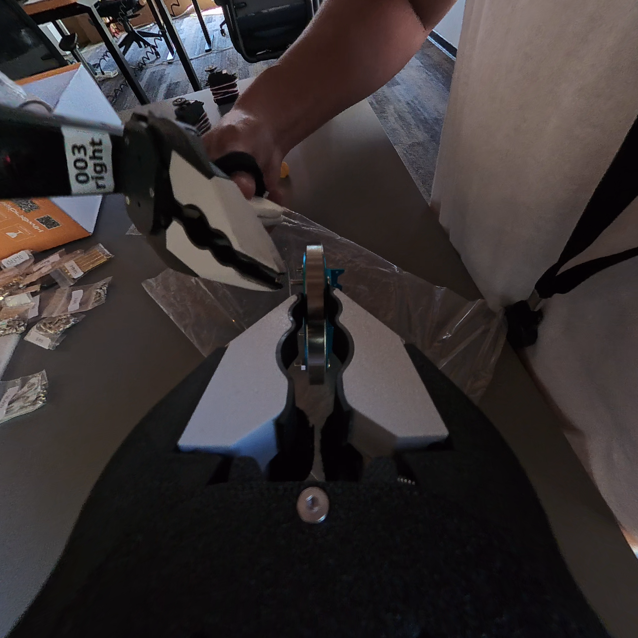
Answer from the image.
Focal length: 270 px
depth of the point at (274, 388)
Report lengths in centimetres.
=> 7.9 cm
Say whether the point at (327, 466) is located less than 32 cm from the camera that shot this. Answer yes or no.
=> yes
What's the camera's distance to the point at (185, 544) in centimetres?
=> 4.5 cm
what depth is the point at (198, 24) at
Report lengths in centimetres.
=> 358.8 cm
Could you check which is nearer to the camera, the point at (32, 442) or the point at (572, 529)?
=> the point at (572, 529)
